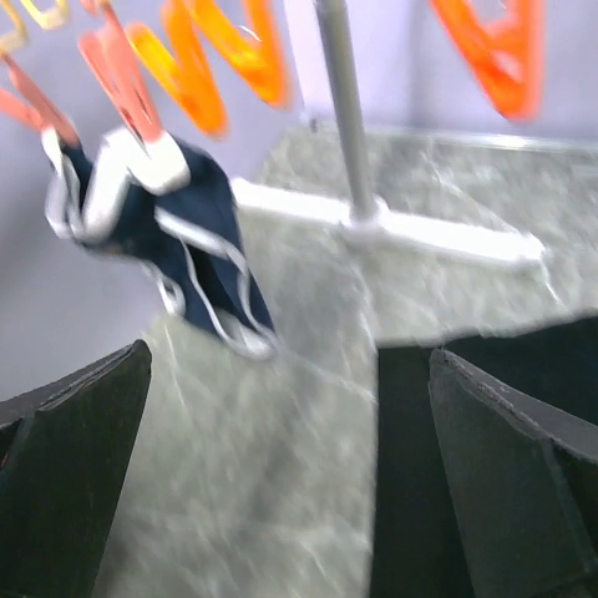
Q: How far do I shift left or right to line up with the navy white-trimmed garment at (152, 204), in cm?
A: left: 9.0 centimetres
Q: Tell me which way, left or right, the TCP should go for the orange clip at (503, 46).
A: right
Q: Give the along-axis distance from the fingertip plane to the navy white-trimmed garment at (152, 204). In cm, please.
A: 15.2 centimetres
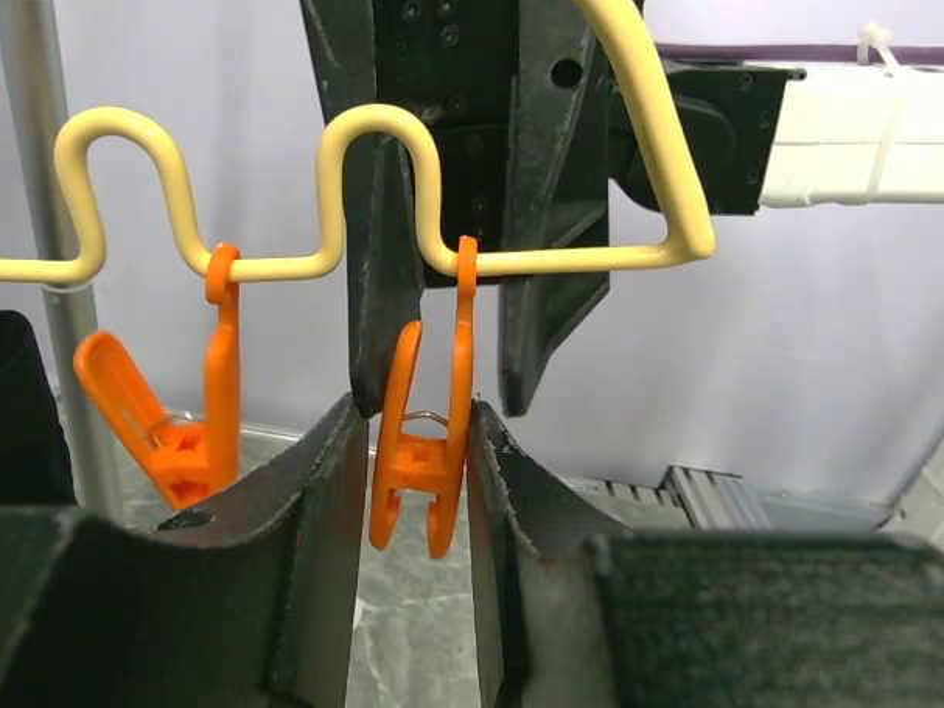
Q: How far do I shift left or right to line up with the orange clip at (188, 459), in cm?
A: left: 5.2 centimetres
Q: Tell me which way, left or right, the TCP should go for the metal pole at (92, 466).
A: left
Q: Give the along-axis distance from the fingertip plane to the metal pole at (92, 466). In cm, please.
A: 9.4 centimetres
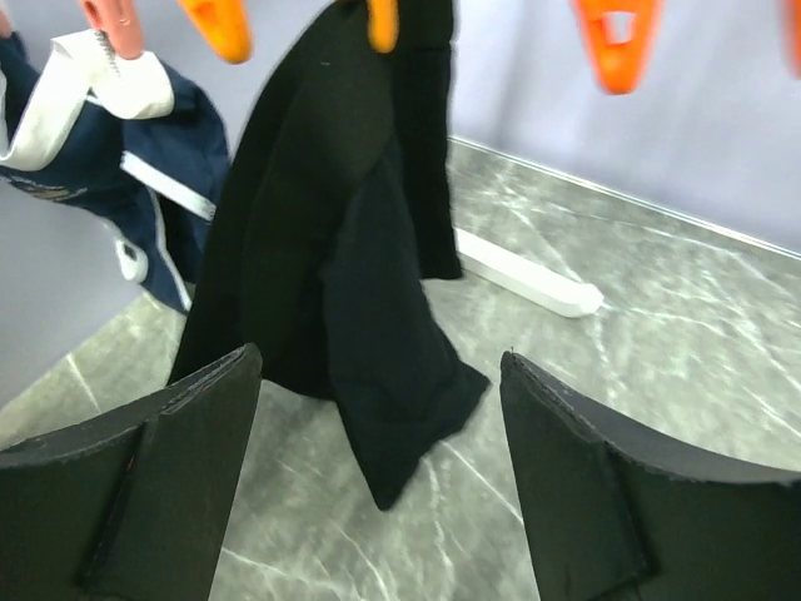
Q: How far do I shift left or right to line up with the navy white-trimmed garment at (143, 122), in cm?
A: left: 11.9 centimetres
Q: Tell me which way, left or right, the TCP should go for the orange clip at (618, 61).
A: right
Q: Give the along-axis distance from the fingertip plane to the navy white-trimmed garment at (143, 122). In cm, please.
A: 13.3 centimetres
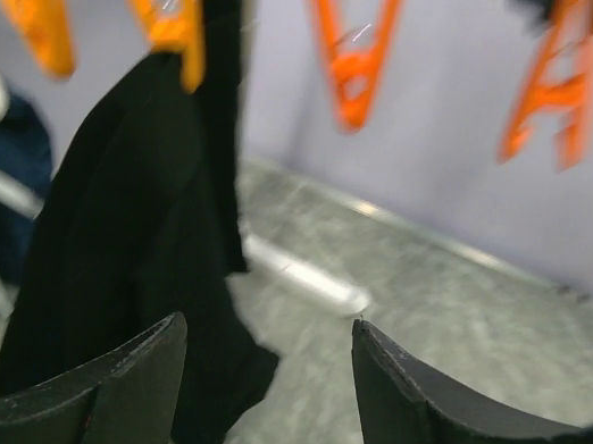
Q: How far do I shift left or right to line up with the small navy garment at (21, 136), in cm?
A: left: 14.6 centimetres
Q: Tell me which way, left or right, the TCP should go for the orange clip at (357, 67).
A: right
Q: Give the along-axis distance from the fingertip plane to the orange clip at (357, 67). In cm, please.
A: 8.5 centimetres
